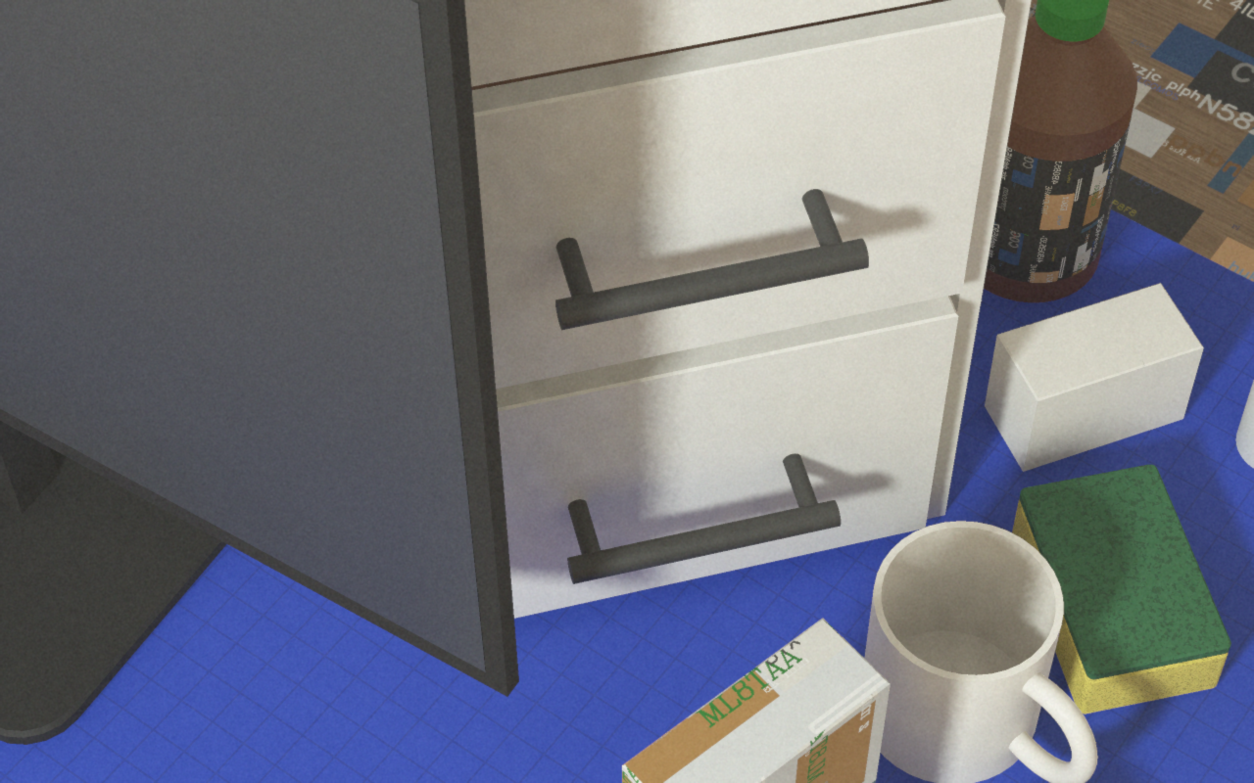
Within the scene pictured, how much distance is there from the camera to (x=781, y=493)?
41.50 inches

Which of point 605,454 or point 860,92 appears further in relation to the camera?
point 605,454

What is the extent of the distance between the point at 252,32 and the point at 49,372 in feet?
0.938

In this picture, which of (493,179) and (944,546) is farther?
(944,546)

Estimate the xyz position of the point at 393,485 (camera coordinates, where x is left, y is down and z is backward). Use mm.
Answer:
(81, 33, -874)

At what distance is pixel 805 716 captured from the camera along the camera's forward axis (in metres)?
0.865

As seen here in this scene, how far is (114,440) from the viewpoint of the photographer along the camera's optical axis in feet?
3.205

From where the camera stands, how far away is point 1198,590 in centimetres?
105.6

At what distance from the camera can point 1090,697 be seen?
1048mm

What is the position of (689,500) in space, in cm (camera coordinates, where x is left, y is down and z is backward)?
(-2.6, 4.5, -104.1)

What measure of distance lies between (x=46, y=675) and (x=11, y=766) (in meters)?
0.041

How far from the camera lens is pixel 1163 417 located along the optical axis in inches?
45.05

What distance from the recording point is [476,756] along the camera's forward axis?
105.2 cm

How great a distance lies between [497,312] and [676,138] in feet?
0.326

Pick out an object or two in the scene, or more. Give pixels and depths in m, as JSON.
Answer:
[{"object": "mug", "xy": [974, 628], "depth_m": 1.076}, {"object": "box", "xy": [1091, 376], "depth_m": 1.100}]

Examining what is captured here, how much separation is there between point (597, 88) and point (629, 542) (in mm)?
273

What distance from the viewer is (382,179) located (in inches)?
29.01

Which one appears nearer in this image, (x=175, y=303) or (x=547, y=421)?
(x=175, y=303)
